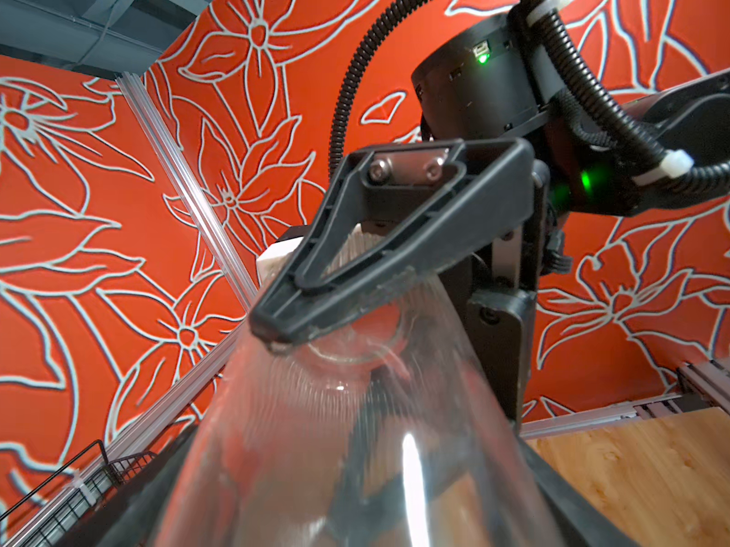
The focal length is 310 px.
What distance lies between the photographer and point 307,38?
1.755 ft

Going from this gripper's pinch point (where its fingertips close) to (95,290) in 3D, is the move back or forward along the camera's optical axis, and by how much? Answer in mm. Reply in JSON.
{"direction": "forward", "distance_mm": 330}

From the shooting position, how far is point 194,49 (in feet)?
1.900

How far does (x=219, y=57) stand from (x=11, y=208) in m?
0.423

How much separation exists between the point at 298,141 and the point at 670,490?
76.8cm

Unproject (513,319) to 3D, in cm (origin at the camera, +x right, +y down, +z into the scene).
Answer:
(4.9, 1.4, 10.7)

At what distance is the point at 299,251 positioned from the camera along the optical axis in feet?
0.291

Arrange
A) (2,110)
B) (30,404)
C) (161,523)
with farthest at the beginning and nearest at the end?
(2,110) → (30,404) → (161,523)

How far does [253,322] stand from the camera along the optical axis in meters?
0.080

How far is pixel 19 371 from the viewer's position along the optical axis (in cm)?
32.7

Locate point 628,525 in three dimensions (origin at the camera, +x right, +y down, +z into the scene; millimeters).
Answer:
(344, 312, 443)

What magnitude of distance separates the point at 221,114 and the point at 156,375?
48.6cm

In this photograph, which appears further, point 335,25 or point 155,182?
point 155,182

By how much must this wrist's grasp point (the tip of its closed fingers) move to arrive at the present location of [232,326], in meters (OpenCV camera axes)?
(-0.286, 0.060, 0.558)

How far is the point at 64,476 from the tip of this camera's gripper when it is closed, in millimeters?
448

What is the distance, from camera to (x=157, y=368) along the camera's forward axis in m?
0.476

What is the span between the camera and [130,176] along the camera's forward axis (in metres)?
0.534

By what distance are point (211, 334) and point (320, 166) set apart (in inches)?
15.10

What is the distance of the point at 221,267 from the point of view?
0.683m

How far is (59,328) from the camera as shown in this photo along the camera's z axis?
0.373 meters

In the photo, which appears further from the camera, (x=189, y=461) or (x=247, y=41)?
(x=247, y=41)

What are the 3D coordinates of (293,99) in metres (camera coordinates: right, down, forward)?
(-0.140, -0.315, 0.574)

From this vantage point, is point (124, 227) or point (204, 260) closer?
point (124, 227)

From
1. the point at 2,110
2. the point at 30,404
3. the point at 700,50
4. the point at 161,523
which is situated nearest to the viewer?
the point at 161,523

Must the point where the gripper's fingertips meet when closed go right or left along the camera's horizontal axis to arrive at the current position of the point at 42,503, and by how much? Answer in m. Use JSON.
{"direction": "left", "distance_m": 0.342}

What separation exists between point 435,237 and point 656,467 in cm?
62.9

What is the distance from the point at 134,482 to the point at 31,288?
47.4cm
